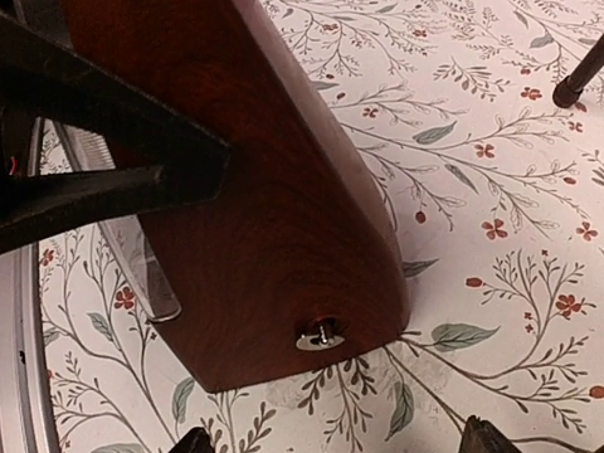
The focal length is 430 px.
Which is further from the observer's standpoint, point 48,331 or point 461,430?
point 48,331

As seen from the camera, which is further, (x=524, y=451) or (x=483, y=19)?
(x=483, y=19)

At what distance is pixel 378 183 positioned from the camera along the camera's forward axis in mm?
255

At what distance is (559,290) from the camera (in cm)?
18.5

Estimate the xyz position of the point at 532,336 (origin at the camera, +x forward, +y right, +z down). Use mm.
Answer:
(176, 107, 52)

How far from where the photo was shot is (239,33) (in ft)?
0.34

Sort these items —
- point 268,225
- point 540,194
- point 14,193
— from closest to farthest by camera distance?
point 14,193, point 268,225, point 540,194

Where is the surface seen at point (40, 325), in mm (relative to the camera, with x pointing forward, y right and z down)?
(241, -172, 64)

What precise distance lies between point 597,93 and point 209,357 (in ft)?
1.06

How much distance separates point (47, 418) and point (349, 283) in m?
0.19

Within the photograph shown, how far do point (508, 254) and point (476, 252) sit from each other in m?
0.02

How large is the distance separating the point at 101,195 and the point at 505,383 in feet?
0.57

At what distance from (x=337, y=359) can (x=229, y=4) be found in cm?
15.2

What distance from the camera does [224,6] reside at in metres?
0.10

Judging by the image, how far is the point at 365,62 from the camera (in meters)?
0.34

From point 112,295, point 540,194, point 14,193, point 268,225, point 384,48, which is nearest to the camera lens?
point 14,193

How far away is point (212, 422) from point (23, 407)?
5.09 inches

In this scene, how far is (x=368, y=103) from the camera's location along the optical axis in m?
0.30

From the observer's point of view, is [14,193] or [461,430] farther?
[461,430]

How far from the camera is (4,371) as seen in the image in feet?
0.73

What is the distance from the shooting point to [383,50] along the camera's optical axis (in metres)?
0.35

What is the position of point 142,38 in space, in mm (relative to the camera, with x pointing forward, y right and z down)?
(102, -43, -50)

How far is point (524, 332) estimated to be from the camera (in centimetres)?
17.8
